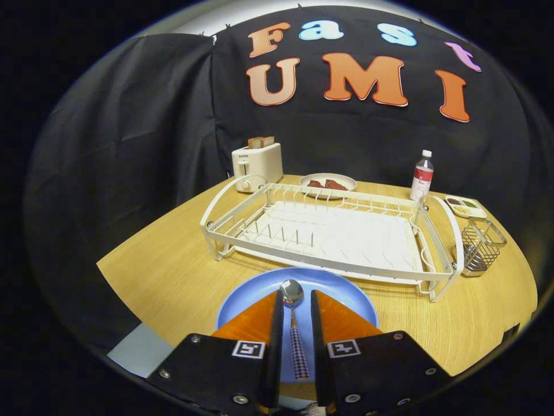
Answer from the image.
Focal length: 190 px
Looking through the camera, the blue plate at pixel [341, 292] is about 20.5 cm away.
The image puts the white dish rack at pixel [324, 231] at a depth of 38.1 cm.
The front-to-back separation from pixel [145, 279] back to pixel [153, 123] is 37.5 cm.
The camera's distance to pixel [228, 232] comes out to 39.1 cm.
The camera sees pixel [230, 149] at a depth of 94.1 cm.
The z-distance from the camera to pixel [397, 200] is 35.5 cm.
